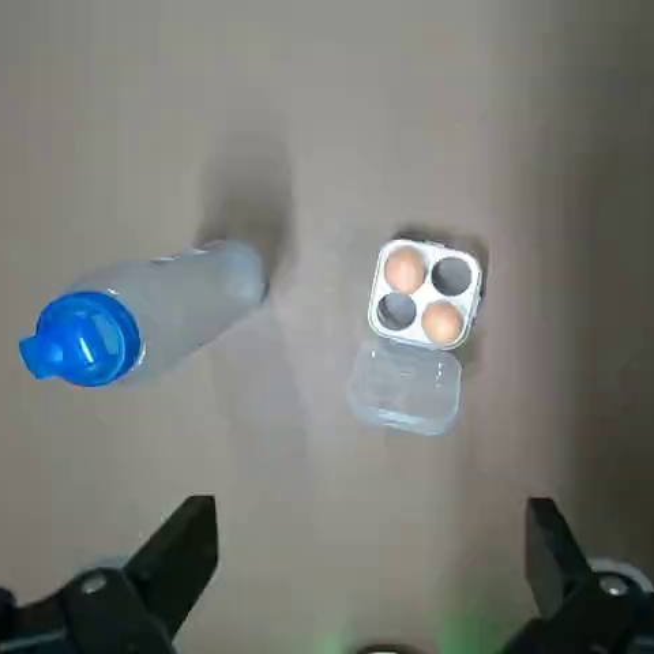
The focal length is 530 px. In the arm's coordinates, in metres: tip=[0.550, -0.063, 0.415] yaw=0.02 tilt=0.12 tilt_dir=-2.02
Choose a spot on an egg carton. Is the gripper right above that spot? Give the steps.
Egg carton: pixel (427, 292)
Going straight down, the gripper lands at: (421, 296)
Offset right in the image ≈ 0.006 m
Offset up in the image ≈ 0.005 m
Image right, in the arm's axes = (cos(yaw), sin(yaw)) = (cos(0.02), sin(0.02)) = (1.000, 0.020)
Image up, in the arm's axes = (-sin(yaw), cos(yaw)) = (-0.020, 1.000)
Move = offset right · image right + offset up · image up = 0.006 · (1.000, 0.020) + 0.005 · (-0.020, 1.000) = (0.006, 0.005) m
Target = tip + move = (0.550, -0.063) + (0.006, 0.005) = (0.556, -0.058) m
Distance to move = √(0.006² + 0.005²) = 0.008 m
Lined up (within 0.02 m)? 0.008 < 0.02, so yes
